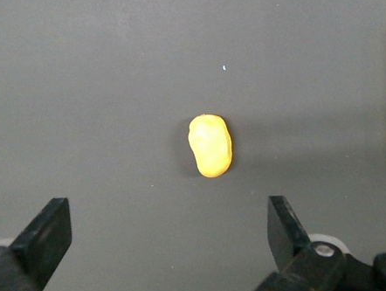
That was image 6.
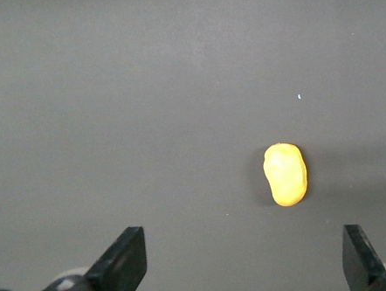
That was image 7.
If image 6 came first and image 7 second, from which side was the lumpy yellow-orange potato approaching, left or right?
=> Left.
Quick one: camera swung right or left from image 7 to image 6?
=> Right.
